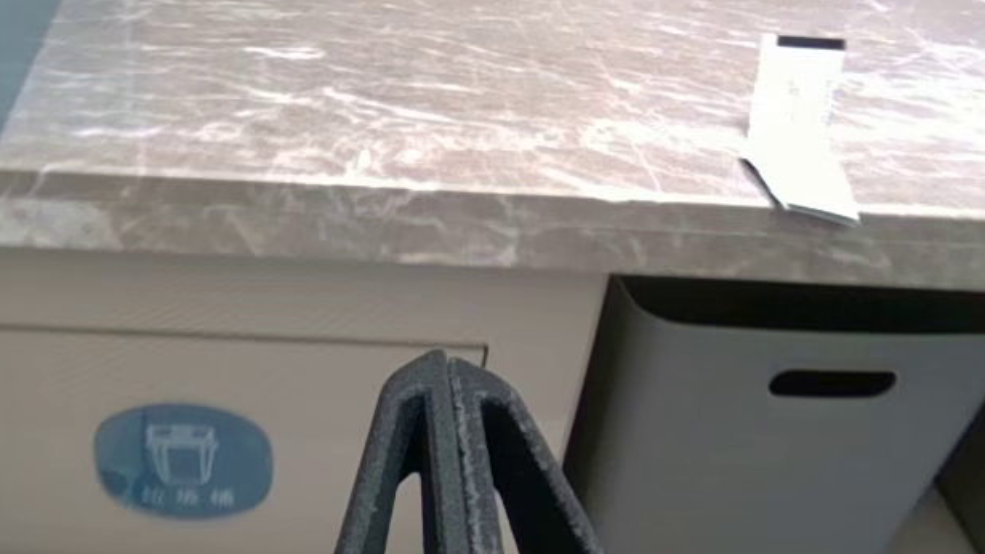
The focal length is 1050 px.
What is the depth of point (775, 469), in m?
0.687
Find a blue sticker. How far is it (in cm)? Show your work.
Position in the image: (183, 457)
Edges: (96, 461), (271, 461)
Apparent size = 271 - 96 = 175 px
Physical size ≈ 9.9 cm
Depth = focal length * physical size / apparent size = 1050 * 9.9 / 175 = 59.4 cm
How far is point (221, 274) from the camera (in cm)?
50.3
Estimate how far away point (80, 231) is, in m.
0.446
